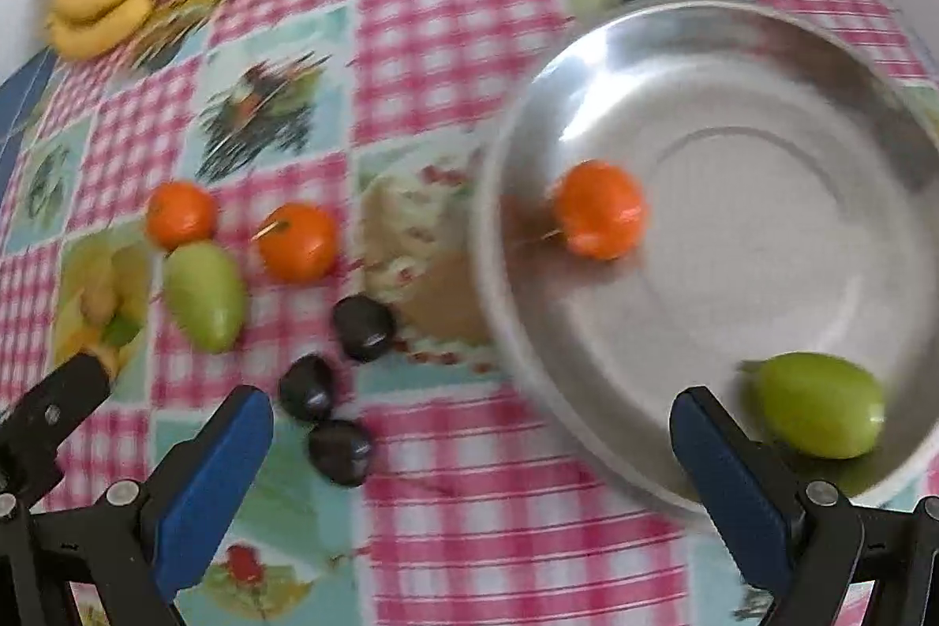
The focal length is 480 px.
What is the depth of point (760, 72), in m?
0.20
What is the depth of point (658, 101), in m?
0.21
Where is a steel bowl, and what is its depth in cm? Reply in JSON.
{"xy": [809, 219], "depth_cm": 17.5}
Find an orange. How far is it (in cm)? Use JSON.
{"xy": [599, 204], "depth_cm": 16.4}
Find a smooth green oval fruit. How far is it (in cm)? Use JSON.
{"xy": [823, 403], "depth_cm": 12.4}
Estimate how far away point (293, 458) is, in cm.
18.1
